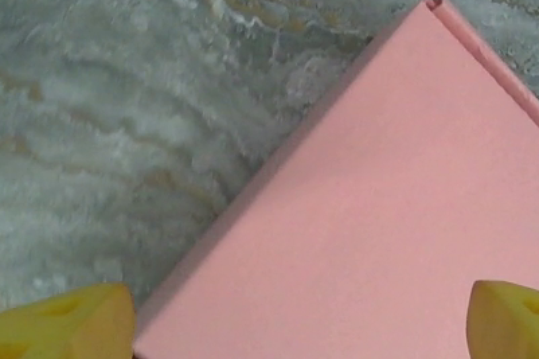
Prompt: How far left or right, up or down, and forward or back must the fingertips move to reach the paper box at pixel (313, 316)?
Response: Travel 0.2 inches right, 1.9 inches down and 1.8 inches forward.

